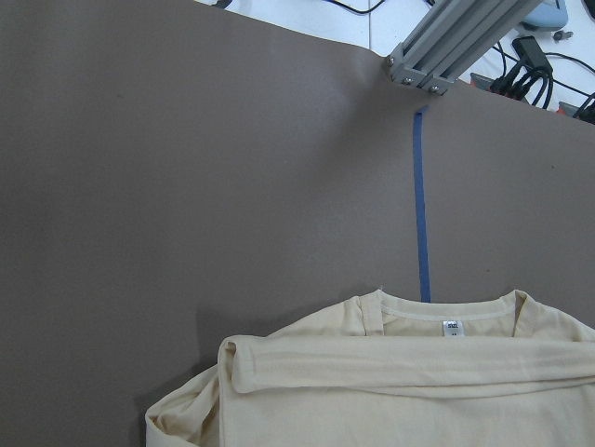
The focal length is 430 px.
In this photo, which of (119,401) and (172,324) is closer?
(119,401)

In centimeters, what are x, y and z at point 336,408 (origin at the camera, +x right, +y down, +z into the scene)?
(2.9, 13.7, 32.5)

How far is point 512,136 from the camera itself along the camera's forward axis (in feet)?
1.611

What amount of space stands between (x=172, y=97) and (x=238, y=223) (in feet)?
0.395

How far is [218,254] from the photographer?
0.332 m

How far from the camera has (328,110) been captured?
411 millimetres

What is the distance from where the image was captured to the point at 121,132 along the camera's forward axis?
0.335 metres

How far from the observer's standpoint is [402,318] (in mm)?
369

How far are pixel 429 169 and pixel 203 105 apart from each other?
0.744 feet

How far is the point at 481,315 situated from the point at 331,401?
0.168 m

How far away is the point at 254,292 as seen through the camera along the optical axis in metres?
0.333

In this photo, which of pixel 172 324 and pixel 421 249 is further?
pixel 421 249

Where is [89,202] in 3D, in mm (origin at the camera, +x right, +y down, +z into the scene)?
(-150, -17, 311)

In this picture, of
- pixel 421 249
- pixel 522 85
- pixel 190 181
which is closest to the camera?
pixel 190 181

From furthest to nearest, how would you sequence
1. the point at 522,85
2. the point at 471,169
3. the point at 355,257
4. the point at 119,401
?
1. the point at 522,85
2. the point at 471,169
3. the point at 355,257
4. the point at 119,401

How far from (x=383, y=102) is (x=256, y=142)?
0.148 meters

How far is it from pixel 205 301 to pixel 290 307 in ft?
0.216

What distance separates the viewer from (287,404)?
31.5 cm

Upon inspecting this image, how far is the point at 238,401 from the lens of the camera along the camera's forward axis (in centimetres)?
30.4

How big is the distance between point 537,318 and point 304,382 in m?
0.248

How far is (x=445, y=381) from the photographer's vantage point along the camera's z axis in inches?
14.21

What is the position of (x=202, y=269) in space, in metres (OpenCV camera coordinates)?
(-0.072, 0.033, 0.325)

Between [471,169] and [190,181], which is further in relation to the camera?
[471,169]
